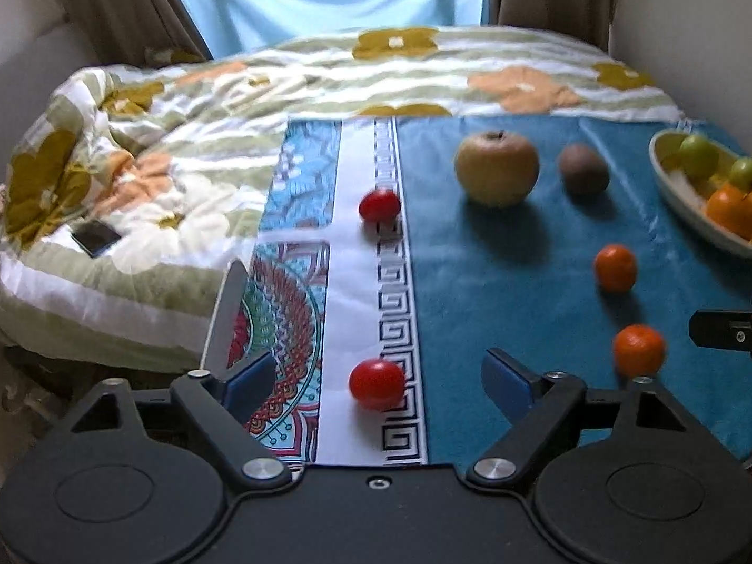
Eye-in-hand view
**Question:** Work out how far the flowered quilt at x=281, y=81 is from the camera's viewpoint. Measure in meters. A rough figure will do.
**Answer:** about 0.96 m

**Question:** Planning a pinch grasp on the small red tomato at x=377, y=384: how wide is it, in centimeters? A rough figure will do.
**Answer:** about 3 cm

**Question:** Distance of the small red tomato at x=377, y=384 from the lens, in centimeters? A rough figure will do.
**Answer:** about 21 cm

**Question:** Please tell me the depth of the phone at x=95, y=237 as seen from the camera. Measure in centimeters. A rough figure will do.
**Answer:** about 63 cm

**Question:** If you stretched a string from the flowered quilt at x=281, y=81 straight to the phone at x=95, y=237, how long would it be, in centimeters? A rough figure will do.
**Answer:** about 63 cm

